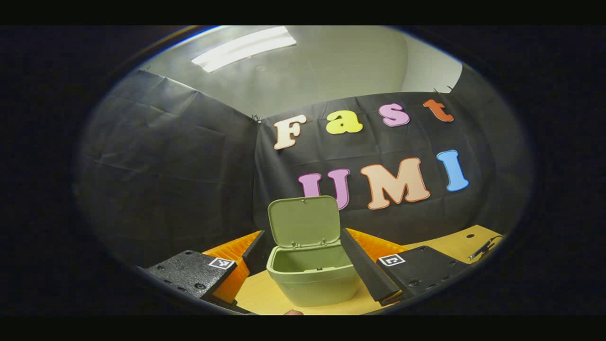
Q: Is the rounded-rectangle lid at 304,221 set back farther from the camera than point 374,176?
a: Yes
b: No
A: b
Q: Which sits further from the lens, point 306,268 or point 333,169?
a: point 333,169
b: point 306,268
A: a
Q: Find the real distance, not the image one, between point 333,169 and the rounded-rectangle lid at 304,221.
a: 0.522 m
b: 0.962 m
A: a
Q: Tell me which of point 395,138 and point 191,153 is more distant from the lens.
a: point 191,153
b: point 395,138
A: b
